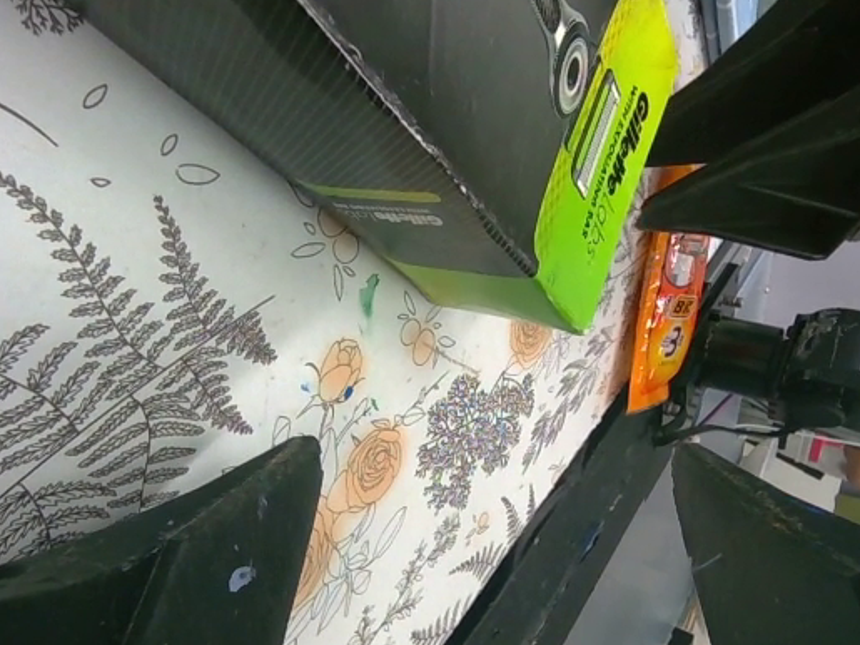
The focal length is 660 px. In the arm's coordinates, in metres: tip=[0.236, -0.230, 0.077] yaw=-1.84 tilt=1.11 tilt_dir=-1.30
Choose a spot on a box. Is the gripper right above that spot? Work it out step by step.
Box: at (468, 111)
Spot straight below the gripper: (302, 397)
Error right in the image ≈ -0.001 m
Error up in the image ≈ 0.072 m
Image right, in the arm's axes = (cos(yaw), sin(yaw)) = (cos(-1.84), sin(-1.84)) = (-0.266, -0.964)
Image up, in the arm's axes = (-sin(yaw), cos(yaw)) = (0.964, -0.266)
Move = error right * image right + error up * image up = -0.001 * (-0.266, -0.964) + 0.072 * (0.964, -0.266) = (0.070, -0.018) m
Target = tip + move = (0.236, -0.230) + (0.070, -0.018) = (0.306, -0.248) m
Distance to move = sqrt(0.070^2 + (-0.018)^2) = 0.072 m
Lined up (within 0.02 m)? 0.072 >= 0.02, so no
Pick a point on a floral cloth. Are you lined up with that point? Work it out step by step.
Floral cloth: at (182, 318)
Spot straight below the gripper: (302, 397)
Error right in the image ≈ -0.030 m
Error up in the image ≈ 0.030 m
Image right, in the arm's axes = (cos(yaw), sin(yaw)) = (cos(-1.84), sin(-1.84)) = (-0.266, -0.964)
Image up, in the arm's axes = (-sin(yaw), cos(yaw)) = (0.964, -0.266)
Move = error right * image right + error up * image up = -0.030 * (-0.266, -0.964) + 0.030 * (0.964, -0.266) = (0.037, 0.021) m
Target = tip + move = (0.236, -0.230) + (0.037, 0.021) = (0.273, -0.209) m
Distance to move = sqrt(0.037^2 + 0.021^2) = 0.043 m
Lined up (within 0.02 m)? 0.043 >= 0.02, so no
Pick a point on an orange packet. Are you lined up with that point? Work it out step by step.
Orange packet: at (675, 269)
Spot straight below the gripper: (302, 397)
Error right in the image ≈ 0.266 m
Error up in the image ≈ -0.017 m, after correcting for the viewing angle (in raw pixels, the point is above the landing spot)
Image right, in the arm's axes = (cos(yaw), sin(yaw)) = (cos(-1.84), sin(-1.84)) = (-0.266, -0.964)
Image up, in the arm's axes = (-sin(yaw), cos(yaw)) = (0.964, -0.266)
Move = error right * image right + error up * image up = 0.266 * (-0.266, -0.964) + (-0.017) * (0.964, -0.266) = (-0.087, -0.252) m
Target = tip + move = (0.236, -0.230) + (-0.087, -0.252) = (0.149, -0.482) m
Distance to move = sqrt((-0.087)^2 + (-0.252)^2) = 0.267 m
Lined up (within 0.02 m)? 0.267 >= 0.02, so no
